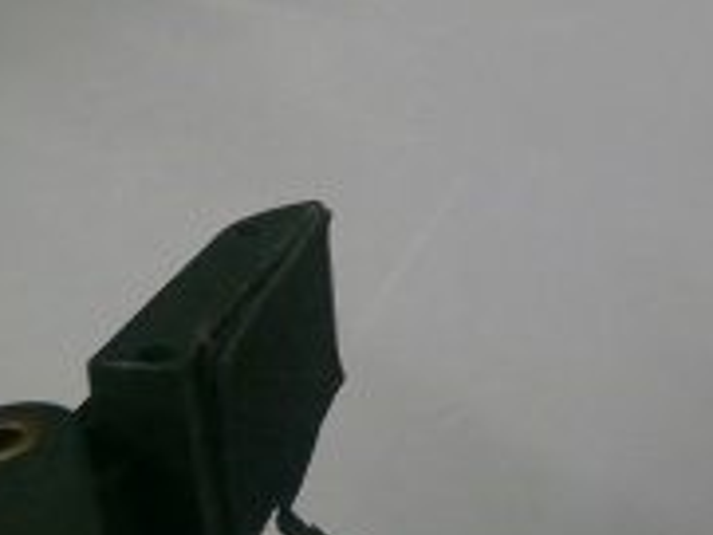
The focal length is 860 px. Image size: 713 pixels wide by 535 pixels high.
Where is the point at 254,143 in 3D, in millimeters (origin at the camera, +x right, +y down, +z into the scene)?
(-28, -36, 261)

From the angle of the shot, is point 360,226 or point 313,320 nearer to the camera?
point 313,320

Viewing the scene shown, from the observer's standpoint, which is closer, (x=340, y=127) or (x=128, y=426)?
(x=128, y=426)

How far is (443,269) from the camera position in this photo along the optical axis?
0.21 m

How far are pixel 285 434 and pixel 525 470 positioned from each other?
0.09 meters

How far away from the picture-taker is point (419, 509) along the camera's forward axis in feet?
0.54

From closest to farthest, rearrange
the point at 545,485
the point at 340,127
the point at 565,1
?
1. the point at 545,485
2. the point at 340,127
3. the point at 565,1

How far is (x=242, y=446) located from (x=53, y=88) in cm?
25.0

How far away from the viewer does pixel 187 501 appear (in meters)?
0.08

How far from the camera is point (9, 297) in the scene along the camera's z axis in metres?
0.23

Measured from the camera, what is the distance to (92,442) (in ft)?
0.25

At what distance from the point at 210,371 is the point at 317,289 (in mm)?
25

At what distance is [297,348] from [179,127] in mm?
193

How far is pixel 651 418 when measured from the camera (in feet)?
0.54

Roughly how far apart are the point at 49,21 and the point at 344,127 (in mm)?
143

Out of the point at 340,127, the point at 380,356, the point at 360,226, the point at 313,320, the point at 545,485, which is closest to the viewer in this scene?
the point at 313,320

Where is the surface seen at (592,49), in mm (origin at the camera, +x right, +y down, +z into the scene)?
(75, -70, 263)

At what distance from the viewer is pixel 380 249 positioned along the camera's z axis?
218 mm

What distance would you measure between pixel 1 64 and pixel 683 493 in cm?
27.0

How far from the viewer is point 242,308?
0.08 meters

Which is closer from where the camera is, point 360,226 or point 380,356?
point 380,356

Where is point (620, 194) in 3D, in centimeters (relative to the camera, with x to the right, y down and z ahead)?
(6.8, -1.9, 21.3)

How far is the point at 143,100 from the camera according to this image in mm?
289
